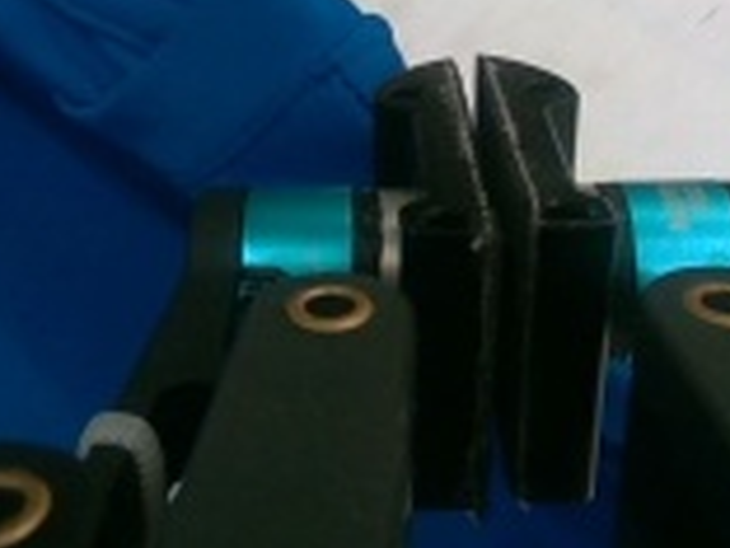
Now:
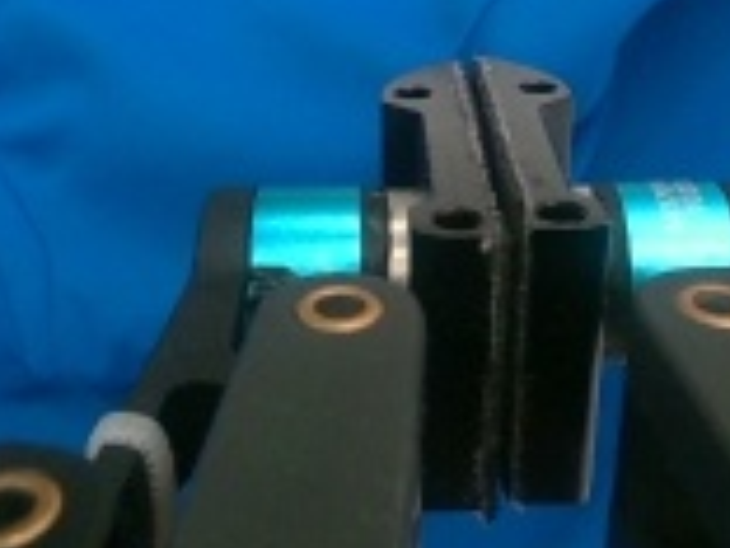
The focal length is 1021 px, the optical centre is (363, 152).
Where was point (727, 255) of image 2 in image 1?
on the gripper
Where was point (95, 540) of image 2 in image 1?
on the gripper
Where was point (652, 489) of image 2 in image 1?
on the gripper
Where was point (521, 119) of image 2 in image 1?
moved
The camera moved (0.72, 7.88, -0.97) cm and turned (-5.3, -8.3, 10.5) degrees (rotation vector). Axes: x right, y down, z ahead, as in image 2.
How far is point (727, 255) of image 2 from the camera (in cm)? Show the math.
Same point in image 1: it moves with the camera, so can't triangulate
Depth ≈ 8.4 cm
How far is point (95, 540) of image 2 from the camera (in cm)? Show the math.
Same point in image 1: it moves with the camera, so can't triangulate
Depth ≈ 5.4 cm
